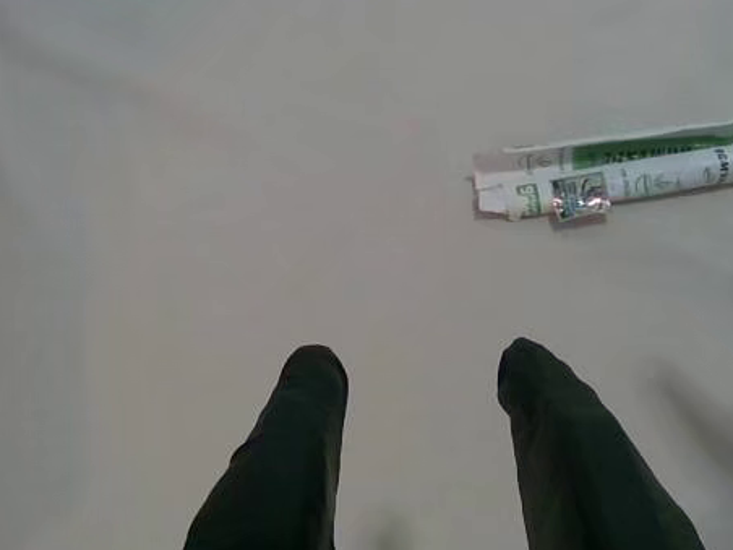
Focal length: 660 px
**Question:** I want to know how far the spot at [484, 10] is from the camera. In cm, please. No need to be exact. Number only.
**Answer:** 37

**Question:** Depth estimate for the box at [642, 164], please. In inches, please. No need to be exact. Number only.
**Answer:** 11

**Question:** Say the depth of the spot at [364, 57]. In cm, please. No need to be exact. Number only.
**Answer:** 37

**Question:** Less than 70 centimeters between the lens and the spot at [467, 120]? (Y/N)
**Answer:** Y

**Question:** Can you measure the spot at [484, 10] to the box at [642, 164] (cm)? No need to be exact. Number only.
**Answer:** 14

